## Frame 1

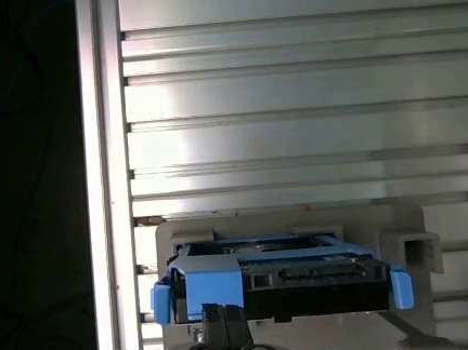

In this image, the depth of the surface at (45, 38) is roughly 45 inches.
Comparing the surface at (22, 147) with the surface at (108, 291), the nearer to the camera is the surface at (108, 291).
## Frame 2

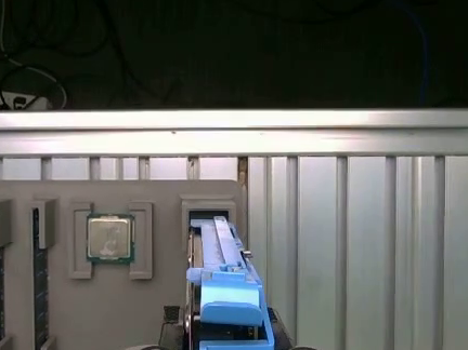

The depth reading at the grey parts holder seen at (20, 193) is 13 inches.
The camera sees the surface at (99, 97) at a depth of 45 inches.
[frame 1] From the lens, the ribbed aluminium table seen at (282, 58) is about 14 inches away.
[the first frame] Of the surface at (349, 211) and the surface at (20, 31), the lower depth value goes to the surface at (349, 211).
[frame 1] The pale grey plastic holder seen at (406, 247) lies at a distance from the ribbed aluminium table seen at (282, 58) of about 7 inches.
